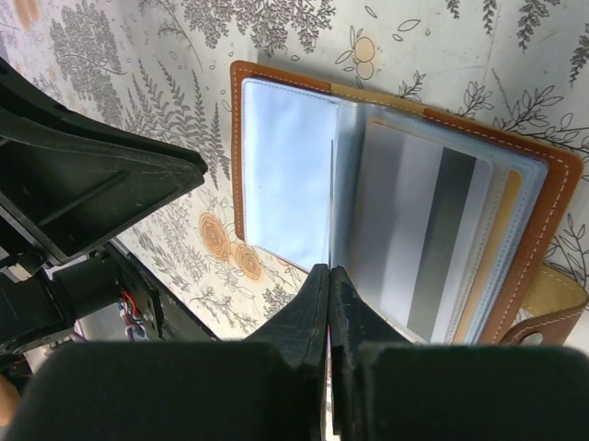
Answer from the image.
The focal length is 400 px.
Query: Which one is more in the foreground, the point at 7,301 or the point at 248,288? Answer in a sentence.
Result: Of the point at 7,301 and the point at 248,288, the one in front from the camera's view is the point at 248,288.
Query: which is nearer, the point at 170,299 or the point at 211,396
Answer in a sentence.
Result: Between the point at 170,299 and the point at 211,396, the one more in the foreground is the point at 211,396.
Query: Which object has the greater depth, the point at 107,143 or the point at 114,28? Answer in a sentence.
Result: Depth comparison of the point at 107,143 and the point at 114,28: the farther is the point at 114,28.
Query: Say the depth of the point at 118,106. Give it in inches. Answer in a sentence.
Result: Seen from the camera, the point at 118,106 lies at a depth of 14.0 inches.
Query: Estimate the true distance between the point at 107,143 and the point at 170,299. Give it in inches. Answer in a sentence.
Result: The actual distance between the point at 107,143 and the point at 170,299 is close to 10.1 inches.
